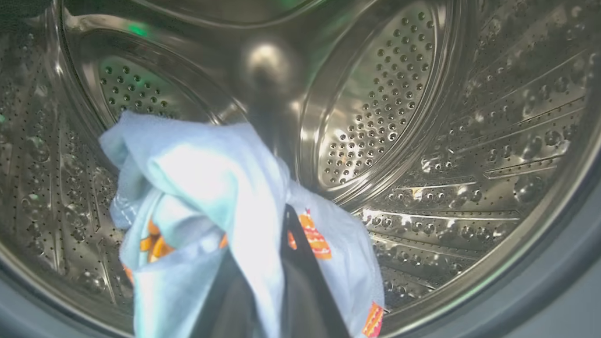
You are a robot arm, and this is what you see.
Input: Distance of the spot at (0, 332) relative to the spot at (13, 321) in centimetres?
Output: 0.8
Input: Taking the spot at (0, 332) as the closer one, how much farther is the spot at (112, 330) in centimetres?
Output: 4.8
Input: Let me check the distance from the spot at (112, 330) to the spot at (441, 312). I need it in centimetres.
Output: 20.5
